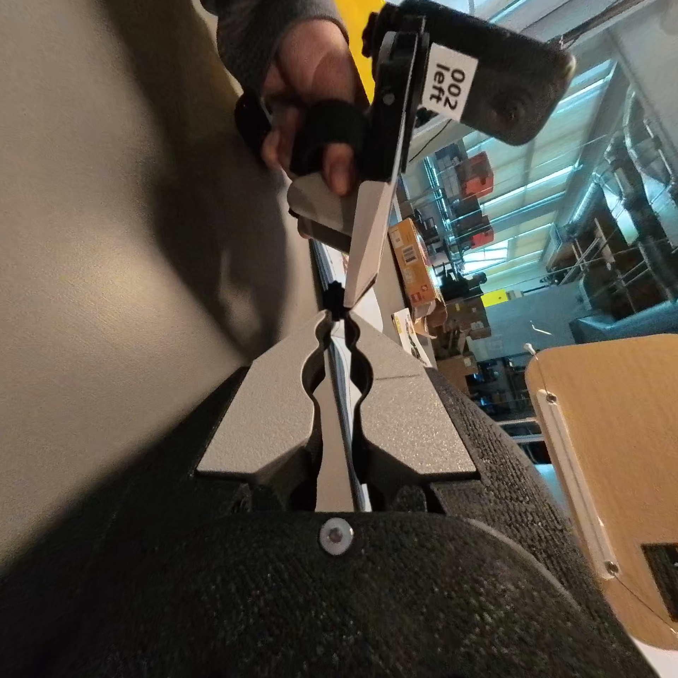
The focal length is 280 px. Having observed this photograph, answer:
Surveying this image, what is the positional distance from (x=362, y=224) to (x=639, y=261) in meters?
5.73

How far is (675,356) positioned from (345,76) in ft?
1.78

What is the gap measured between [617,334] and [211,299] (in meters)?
6.19

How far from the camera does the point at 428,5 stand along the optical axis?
0.543 ft

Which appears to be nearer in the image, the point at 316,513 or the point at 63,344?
the point at 316,513

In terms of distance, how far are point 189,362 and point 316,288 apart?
0.438 ft

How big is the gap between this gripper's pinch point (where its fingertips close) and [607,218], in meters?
6.02

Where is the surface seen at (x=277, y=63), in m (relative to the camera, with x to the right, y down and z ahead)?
(-0.036, -0.158, 0.164)

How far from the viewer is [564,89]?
15.3 cm

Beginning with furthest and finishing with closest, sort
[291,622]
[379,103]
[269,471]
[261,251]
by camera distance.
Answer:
[261,251], [379,103], [269,471], [291,622]

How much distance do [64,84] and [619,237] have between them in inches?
234.46

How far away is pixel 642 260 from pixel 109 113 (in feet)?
18.97

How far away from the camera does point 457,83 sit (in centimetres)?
17.6

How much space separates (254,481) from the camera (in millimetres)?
63

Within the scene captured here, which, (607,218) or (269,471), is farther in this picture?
(607,218)

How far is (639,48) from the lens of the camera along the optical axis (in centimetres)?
226.9

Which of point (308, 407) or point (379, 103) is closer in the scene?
point (308, 407)

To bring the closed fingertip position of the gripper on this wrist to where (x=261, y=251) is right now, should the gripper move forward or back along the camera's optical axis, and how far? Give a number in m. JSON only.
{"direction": "forward", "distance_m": 0.028}

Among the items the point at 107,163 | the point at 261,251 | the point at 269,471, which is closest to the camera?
the point at 269,471

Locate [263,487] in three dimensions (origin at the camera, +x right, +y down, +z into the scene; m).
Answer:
(-0.016, 0.032, 0.062)

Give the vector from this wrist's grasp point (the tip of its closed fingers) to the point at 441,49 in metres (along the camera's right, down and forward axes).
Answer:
(0.060, -0.156, 0.013)

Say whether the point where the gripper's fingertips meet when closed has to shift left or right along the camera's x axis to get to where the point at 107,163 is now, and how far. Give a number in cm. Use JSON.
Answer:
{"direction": "left", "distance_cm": 8.9}

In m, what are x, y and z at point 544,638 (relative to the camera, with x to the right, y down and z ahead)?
(0.028, 0.042, 0.039)

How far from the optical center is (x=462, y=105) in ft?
0.61

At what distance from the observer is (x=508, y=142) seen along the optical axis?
18.8 centimetres

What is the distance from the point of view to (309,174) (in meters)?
0.16

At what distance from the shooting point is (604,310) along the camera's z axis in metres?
4.79
